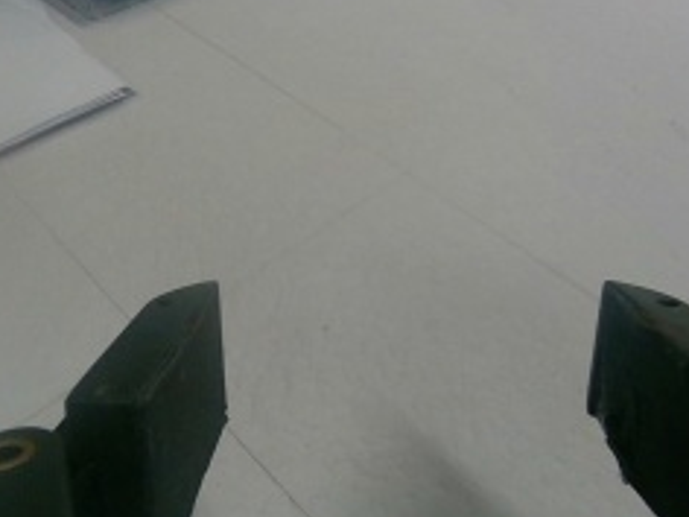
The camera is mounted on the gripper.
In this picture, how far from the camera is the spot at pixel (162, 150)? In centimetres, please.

roughly 20.3 cm

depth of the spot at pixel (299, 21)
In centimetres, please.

roughly 25.7 cm

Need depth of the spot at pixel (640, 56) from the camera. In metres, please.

roughly 0.247 m

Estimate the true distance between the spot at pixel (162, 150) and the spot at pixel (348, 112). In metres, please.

roughly 0.063 m

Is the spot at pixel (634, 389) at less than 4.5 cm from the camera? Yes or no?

no

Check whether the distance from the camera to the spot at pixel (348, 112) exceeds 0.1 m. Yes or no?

yes

